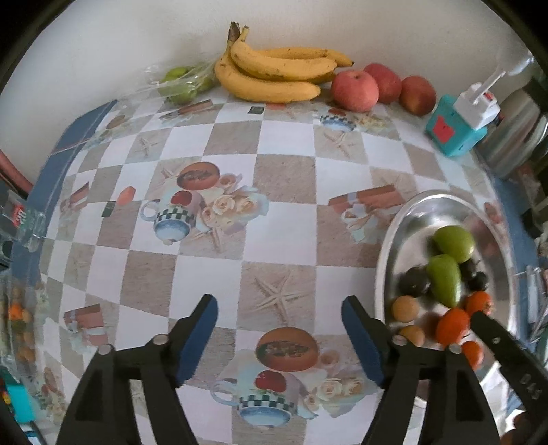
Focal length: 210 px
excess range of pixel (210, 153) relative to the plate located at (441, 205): 0.046 m
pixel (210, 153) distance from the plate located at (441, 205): 0.276 m
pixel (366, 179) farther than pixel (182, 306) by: 0.043 m
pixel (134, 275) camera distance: 0.180 m
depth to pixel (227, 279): 0.181 m
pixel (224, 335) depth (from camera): 0.164 m
